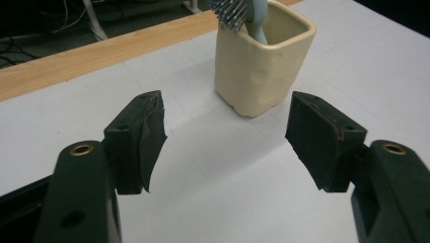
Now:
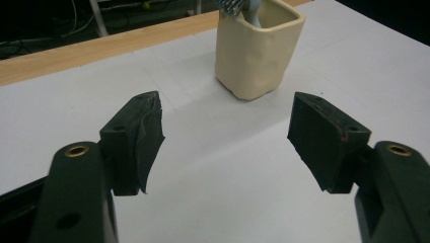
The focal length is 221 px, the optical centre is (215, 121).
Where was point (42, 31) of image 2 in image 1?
[32, 27]
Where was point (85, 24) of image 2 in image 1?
[77, 19]
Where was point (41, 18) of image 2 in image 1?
[30, 13]
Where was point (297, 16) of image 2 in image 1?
[307, 27]
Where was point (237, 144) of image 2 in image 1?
[241, 170]
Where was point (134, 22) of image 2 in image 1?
[128, 15]
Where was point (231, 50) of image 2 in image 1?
[233, 65]
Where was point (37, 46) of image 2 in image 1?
[27, 43]
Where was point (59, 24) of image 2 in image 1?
[50, 19]
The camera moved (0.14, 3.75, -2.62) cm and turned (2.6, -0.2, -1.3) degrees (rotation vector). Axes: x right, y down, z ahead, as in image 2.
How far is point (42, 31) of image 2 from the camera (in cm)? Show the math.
Same point in image 1: (32, 27)
Lens distortion: small
Without the rotation = (32, 27) rotated by (-2.6, 0.2, 1.3) degrees = (39, 35)
Parallax in y = 35 - 31 = 4 px, too small to triangulate
Depth ≈ 143.9 cm
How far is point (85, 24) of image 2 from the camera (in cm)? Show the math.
Same point in image 1: (77, 19)
Lens distortion: small
Without the rotation = (77, 19) rotated by (-2.6, 0.2, 1.3) degrees = (83, 28)
Parallax in y = 28 - 24 = 4 px, too small to triangulate
Depth ≈ 158.7 cm
